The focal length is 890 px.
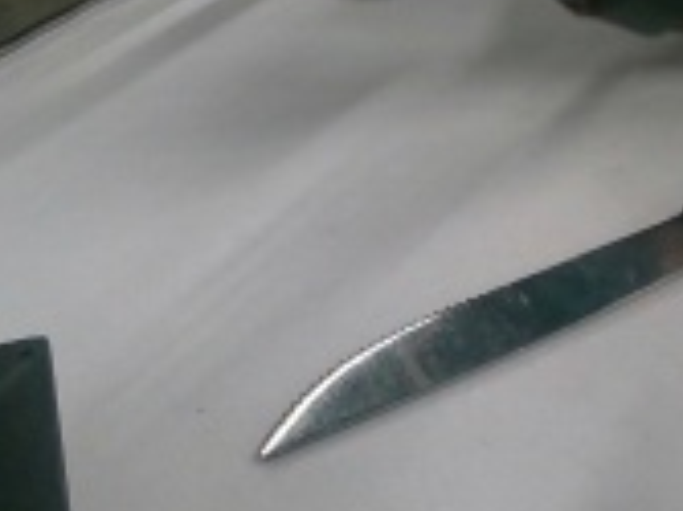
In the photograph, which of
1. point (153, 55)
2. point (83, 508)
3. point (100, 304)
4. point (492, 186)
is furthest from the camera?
point (153, 55)

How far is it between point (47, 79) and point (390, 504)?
13.3 cm

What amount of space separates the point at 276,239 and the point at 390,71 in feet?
0.222

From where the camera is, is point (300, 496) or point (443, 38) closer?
point (300, 496)

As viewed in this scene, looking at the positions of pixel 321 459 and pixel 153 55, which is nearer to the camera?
pixel 321 459

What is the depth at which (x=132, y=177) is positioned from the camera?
7.73 inches

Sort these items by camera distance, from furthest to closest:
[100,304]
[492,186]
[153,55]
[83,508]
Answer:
[153,55] > [492,186] > [100,304] > [83,508]

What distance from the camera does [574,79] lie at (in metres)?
0.237

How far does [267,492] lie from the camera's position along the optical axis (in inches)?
5.79

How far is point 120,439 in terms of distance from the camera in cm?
15.2

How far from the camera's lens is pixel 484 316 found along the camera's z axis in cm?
17.6

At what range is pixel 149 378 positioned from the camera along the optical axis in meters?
0.161

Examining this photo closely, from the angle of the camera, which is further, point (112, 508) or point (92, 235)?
point (92, 235)

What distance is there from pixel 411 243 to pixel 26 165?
0.275ft

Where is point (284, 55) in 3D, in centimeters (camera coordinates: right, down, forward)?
(-1.4, -5.1, 23.3)

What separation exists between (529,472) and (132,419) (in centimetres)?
7.0

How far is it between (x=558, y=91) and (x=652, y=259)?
0.205 ft

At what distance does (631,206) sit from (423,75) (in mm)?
64

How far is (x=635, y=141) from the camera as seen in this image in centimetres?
22.1

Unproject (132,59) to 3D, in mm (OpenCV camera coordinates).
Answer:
(-51, -48, 226)

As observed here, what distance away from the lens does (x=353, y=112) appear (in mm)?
219

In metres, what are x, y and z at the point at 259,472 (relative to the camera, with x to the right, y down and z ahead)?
(-0.014, 0.037, 0.150)

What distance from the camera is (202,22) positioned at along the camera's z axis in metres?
0.238
